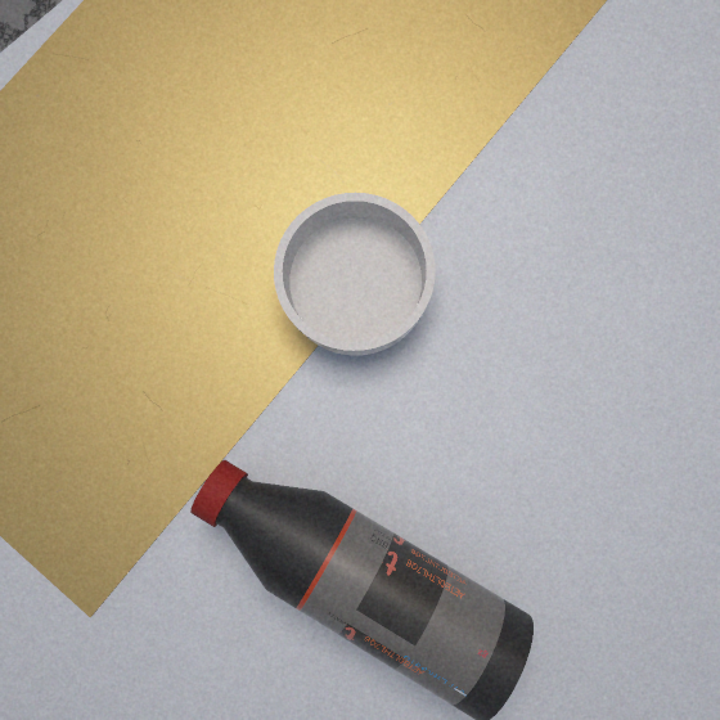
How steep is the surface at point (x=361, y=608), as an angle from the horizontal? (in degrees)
Approximately 13 deg

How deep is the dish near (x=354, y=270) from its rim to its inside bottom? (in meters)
Approximately 0.022 m

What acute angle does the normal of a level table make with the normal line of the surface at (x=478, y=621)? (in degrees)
Approximately 35 deg

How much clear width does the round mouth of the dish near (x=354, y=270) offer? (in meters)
Approximately 0.072 m

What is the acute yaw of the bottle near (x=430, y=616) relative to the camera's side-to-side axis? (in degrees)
Approximately 30 deg

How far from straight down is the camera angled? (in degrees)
Approximately 7 deg

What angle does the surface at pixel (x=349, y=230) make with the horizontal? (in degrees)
Approximately 0 deg

